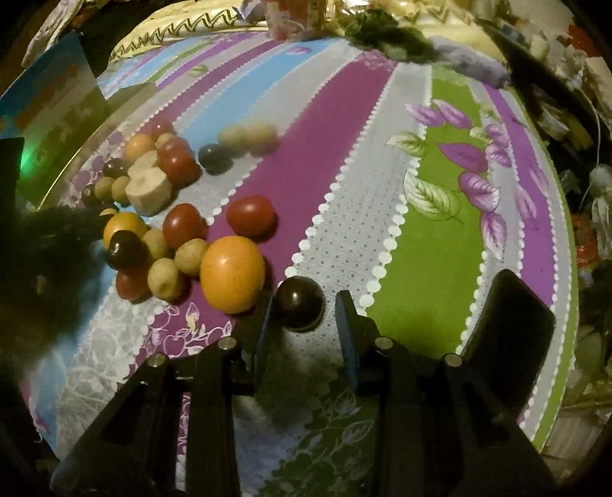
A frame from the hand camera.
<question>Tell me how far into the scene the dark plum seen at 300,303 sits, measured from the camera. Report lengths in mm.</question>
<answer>108 millimeters.</answer>
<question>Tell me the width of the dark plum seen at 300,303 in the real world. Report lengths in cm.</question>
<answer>2.6 centimeters.</answer>
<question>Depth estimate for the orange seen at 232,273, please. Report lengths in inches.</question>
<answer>4.2 inches.</answer>
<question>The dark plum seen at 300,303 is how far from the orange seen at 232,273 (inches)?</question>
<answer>1.4 inches.</answer>
